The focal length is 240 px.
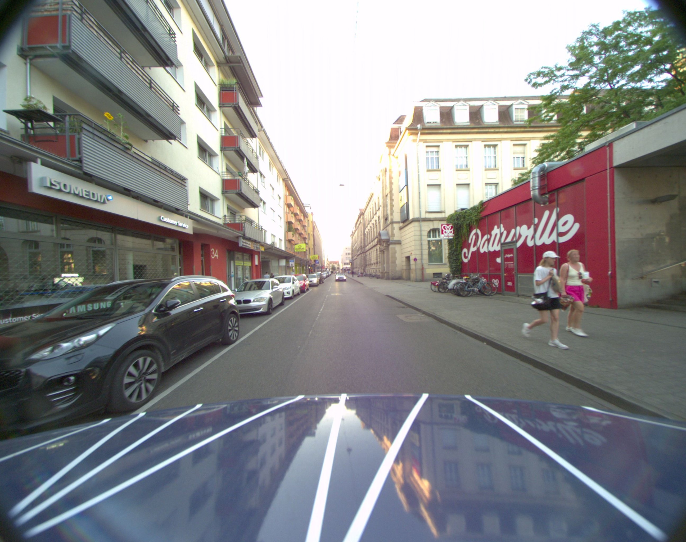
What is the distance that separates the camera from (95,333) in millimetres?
2971

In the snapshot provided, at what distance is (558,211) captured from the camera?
349 inches

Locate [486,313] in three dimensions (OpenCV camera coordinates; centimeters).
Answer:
(486, 136, 821)

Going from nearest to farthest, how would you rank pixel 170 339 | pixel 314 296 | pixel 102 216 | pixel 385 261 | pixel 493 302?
pixel 170 339, pixel 102 216, pixel 493 302, pixel 314 296, pixel 385 261

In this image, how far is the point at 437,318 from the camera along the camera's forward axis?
25.8 ft

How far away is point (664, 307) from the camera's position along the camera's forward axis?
6.93 m

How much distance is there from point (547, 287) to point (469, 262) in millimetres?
11460

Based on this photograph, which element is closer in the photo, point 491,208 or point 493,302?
point 493,302

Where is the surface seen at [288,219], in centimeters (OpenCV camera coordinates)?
(-856, -830, 3720)

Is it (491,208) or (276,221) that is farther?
(276,221)

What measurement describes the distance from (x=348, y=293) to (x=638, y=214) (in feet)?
46.5

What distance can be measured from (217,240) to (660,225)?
1875 cm

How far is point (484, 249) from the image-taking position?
1341 centimetres

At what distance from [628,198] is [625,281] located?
7.97 feet

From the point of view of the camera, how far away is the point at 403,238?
32.2 meters

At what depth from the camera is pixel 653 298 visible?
706 cm

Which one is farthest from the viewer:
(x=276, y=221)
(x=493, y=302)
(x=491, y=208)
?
(x=276, y=221)

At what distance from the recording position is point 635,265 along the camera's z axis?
7.05 m

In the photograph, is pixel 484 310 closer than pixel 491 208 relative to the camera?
Yes

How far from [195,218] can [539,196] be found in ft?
45.7

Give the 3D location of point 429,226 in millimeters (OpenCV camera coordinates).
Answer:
(9796, -5323, 27533)

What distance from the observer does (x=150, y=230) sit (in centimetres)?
947

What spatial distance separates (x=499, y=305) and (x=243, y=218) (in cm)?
1795
